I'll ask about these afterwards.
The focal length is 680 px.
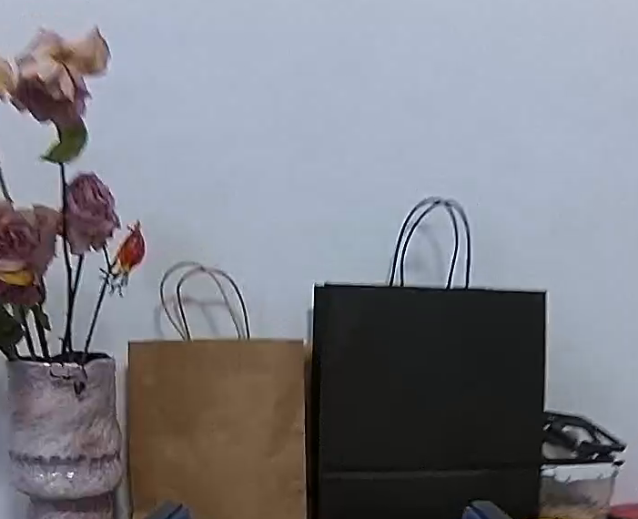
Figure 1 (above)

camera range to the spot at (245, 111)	832 millimeters
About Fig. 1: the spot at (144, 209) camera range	814 millimeters
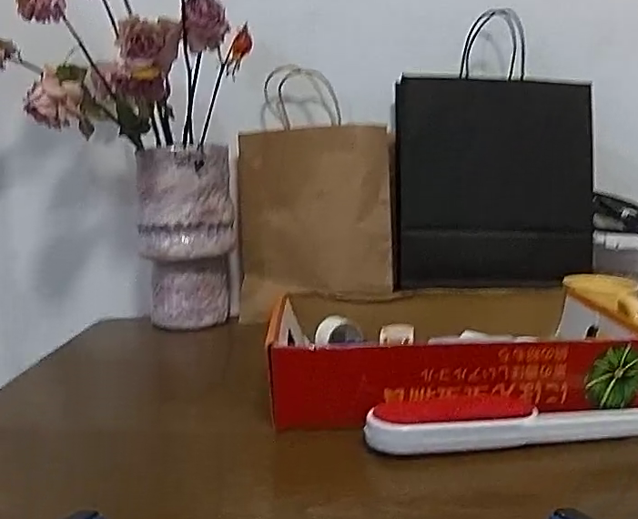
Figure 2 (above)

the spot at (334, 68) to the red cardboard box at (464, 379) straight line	572 millimeters
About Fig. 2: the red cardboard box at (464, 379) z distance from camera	529 millimeters
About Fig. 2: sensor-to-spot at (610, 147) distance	945 millimeters
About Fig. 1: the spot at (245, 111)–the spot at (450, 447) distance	470 millimeters
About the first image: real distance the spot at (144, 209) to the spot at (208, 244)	90 millimeters
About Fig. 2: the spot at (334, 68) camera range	953 millimeters
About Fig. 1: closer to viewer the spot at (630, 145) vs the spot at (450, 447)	The spot at (450, 447)
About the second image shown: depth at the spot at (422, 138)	858 millimeters
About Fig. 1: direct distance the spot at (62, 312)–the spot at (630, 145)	788 millimeters
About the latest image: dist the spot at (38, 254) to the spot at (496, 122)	711 millimeters
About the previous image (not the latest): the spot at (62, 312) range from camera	791 millimeters
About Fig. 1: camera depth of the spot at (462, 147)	854 millimeters
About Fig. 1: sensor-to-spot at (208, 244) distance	818 millimeters
